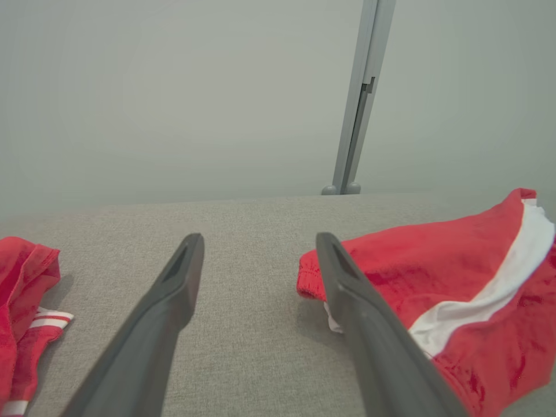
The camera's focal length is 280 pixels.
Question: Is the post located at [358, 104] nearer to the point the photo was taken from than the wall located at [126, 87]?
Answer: no

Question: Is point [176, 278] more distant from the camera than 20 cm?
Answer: no

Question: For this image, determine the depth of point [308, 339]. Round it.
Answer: Roughly 22 cm from the viewpoint.

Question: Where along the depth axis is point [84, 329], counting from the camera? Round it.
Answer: Looks like 22 cm.

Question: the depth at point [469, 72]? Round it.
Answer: Roughly 68 cm.

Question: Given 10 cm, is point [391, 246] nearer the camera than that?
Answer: no

